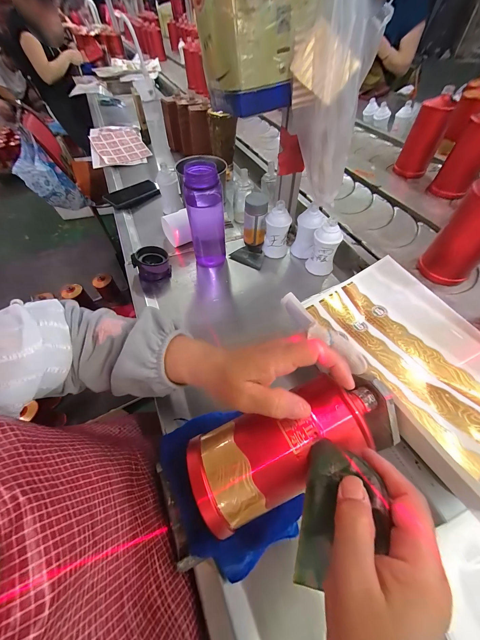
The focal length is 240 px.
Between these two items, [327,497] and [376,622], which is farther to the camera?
[327,497]

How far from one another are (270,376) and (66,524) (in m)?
0.174

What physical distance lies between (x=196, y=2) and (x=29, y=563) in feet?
1.999

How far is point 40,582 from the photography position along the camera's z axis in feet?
0.447

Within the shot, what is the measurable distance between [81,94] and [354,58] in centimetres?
194.7

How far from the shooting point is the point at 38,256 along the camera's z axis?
5.642ft

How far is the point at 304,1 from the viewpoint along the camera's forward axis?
0.299 m

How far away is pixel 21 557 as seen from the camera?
13.8cm

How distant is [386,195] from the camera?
2.176 feet

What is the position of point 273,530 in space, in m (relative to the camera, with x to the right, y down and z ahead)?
(0.032, 0.205, 0.237)

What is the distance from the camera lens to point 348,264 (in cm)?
53.4

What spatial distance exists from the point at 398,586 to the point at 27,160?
155.2 centimetres

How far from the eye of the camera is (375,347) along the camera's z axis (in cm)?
36.8

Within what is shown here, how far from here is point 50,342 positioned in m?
0.255

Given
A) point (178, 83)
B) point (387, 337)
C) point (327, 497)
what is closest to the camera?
point (327, 497)

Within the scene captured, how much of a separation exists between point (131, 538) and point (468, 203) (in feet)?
2.088

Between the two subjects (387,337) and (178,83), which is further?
(178,83)

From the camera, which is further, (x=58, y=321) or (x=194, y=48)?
(x=194, y=48)

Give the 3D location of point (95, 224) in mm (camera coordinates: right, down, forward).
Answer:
(-1112, -731, 1865)

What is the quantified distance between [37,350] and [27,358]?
1.1cm

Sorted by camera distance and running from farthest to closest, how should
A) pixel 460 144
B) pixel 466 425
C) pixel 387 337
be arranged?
pixel 460 144 > pixel 387 337 > pixel 466 425

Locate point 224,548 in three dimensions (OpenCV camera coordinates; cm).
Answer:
(-1.4, 21.6, 22.9)

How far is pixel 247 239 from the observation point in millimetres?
586
